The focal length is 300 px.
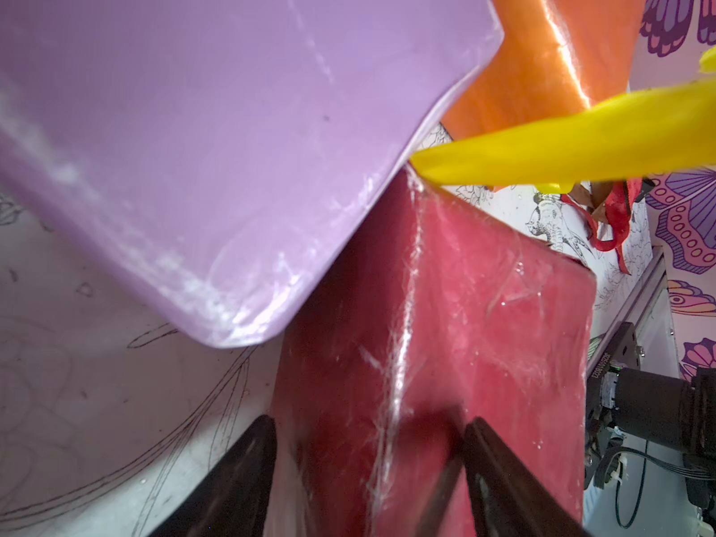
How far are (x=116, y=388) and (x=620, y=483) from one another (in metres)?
0.509

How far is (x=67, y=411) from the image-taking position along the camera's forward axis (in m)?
0.102

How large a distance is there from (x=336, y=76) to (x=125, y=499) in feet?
0.473

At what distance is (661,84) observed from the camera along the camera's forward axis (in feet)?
1.349

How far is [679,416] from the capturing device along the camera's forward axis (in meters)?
0.268

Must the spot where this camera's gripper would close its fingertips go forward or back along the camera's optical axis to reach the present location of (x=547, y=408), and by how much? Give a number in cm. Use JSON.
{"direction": "forward", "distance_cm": 2.0}

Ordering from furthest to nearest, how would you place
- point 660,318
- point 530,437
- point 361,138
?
point 660,318, point 530,437, point 361,138

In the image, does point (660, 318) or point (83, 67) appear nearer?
point (83, 67)

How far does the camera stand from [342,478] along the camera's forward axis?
80 millimetres

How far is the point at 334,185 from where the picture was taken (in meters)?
0.064

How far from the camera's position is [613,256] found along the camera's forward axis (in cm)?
36.3

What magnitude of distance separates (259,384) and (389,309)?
0.083m

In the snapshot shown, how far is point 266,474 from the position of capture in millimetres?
77

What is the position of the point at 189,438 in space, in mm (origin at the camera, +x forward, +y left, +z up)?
(120, 64, -61)

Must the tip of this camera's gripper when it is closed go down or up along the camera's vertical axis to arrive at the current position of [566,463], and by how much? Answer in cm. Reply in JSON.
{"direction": "down", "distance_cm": 2.8}

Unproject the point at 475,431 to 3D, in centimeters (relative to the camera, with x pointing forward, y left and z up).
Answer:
(8.6, -3.4, -4.4)

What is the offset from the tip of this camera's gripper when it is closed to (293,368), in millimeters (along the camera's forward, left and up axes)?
(25, 30, 12)

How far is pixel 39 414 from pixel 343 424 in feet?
0.314

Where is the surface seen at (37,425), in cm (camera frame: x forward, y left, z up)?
(9.8, 9.9, -4.6)

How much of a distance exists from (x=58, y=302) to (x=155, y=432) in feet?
0.172

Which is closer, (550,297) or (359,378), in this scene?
(359,378)

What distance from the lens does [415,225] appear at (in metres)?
0.081

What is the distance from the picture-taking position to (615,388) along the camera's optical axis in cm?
30.6

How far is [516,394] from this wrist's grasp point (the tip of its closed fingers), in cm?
5.3

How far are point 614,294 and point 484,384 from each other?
38.6 cm

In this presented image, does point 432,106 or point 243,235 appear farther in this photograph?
point 432,106

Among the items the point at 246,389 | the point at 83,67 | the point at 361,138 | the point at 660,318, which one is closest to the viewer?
the point at 83,67
